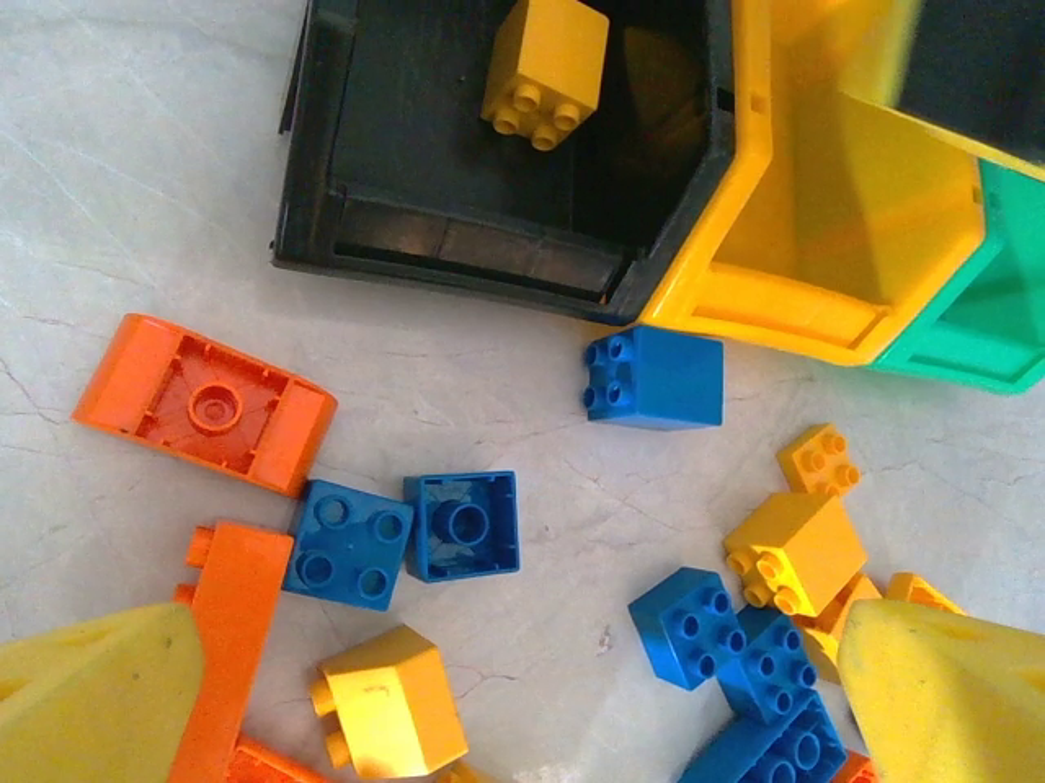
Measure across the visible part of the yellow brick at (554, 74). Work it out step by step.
Actual span ≈ 4.2 cm
Opposite edges: (490, 64), (600, 82)
Span in pixels = √((600 − 490)² + (82 − 64)²) = 111 px
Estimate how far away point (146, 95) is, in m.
0.19
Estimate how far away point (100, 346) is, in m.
0.18
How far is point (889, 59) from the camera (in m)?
0.16
